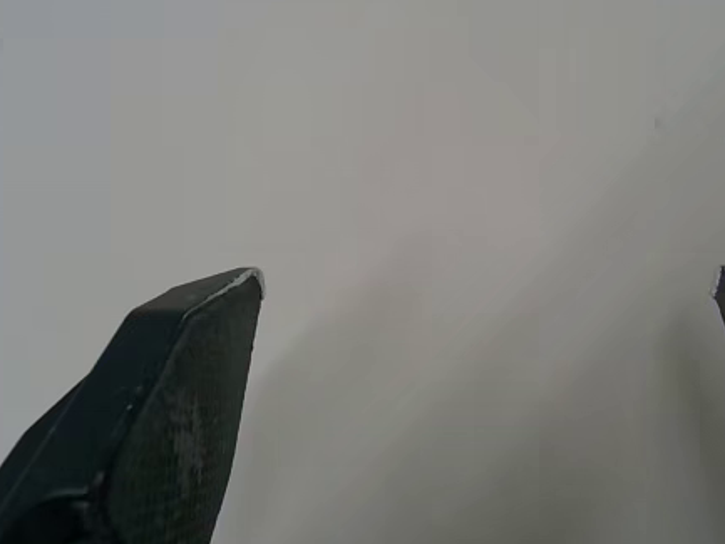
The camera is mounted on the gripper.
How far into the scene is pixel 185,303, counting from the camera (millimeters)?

Its depth is about 80 mm.

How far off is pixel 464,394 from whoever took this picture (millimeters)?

121 mm, roughly.

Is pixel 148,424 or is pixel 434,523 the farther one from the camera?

The more distant is pixel 434,523.

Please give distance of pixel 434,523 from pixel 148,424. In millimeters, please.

They're about 61 mm apart.

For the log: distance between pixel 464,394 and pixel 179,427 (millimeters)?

Roughly 62 mm.

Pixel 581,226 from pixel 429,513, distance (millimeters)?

Roughly 62 mm.

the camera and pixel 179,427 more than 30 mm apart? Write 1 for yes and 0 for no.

1

